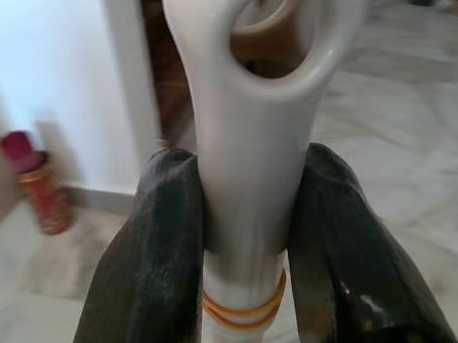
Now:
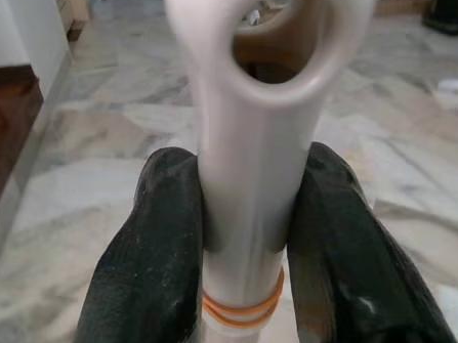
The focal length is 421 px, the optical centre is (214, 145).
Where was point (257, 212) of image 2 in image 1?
moved
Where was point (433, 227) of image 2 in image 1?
out of view
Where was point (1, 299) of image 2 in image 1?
hidden
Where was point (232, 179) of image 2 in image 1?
moved
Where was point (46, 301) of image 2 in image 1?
hidden
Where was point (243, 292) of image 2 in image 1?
on the gripper
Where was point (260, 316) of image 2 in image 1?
on the gripper
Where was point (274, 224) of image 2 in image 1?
on the gripper
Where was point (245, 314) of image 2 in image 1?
on the gripper
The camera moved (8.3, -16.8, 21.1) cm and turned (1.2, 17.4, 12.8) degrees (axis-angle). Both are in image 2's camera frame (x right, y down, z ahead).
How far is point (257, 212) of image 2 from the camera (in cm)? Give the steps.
Match in image 1: it moved, so can't triangulate
Estimated depth: about 8.0 cm
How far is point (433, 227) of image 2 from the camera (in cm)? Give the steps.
Match in image 1: out of view, so can't triangulate
Estimated depth: about 107.0 cm
